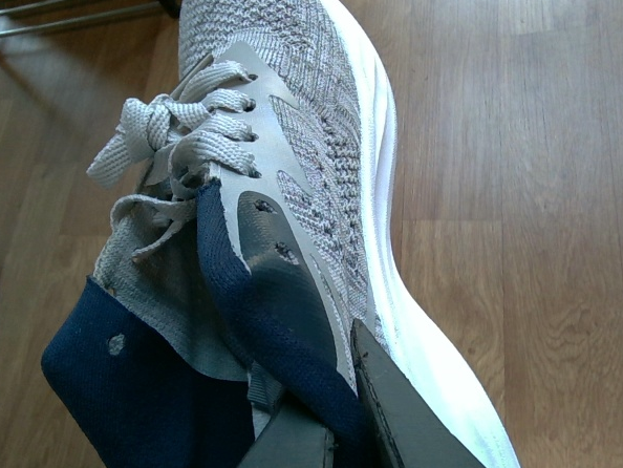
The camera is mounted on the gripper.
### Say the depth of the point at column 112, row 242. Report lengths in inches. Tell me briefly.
4.0 inches, roughly.

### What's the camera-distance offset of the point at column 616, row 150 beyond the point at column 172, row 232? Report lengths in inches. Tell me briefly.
15.1 inches more distance.

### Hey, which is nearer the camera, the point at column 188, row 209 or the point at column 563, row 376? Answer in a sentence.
The point at column 188, row 209 is the nearer one.

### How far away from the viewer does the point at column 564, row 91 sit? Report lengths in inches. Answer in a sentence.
It's about 20.6 inches away.

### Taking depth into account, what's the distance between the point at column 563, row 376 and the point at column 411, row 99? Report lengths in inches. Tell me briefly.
Roughly 15.1 inches in a straight line.

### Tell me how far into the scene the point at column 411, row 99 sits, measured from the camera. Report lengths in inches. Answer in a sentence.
Its depth is about 22.7 inches.

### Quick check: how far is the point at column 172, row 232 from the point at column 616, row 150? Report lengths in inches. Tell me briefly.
Around 21.8 inches, point to point.

